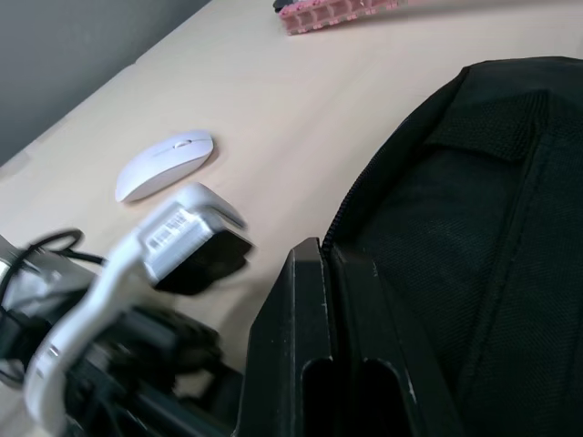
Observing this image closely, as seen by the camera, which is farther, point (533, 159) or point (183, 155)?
point (183, 155)

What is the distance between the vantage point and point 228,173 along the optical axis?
0.319m

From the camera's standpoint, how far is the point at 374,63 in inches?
13.62

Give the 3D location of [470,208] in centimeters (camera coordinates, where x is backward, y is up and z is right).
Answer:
(-11.1, 0.3, 5.6)

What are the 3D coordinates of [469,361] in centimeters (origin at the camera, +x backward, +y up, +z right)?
(-8.1, -3.3, 4.1)

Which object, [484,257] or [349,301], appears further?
[484,257]

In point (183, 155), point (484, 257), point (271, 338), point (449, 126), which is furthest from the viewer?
point (183, 155)

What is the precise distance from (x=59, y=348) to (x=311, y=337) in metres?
0.122

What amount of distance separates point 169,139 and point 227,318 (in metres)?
0.219

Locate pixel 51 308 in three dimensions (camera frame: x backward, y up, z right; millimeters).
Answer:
(-161, -42, -109)

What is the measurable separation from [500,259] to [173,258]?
11.3 centimetres

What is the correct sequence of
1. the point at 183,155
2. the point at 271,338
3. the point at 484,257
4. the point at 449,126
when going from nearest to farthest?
1. the point at 271,338
2. the point at 484,257
3. the point at 449,126
4. the point at 183,155

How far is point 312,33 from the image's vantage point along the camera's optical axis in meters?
0.446

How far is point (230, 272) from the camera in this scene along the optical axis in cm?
17.6

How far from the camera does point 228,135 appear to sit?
0.359m

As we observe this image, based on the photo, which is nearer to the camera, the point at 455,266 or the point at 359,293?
the point at 359,293

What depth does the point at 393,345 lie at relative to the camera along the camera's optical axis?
0.199 feet

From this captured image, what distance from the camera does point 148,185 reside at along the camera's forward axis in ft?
1.121

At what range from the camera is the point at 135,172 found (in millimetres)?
355

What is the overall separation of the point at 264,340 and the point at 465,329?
0.052 meters

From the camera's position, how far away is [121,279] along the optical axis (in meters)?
0.146

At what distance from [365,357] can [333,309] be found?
0.014m
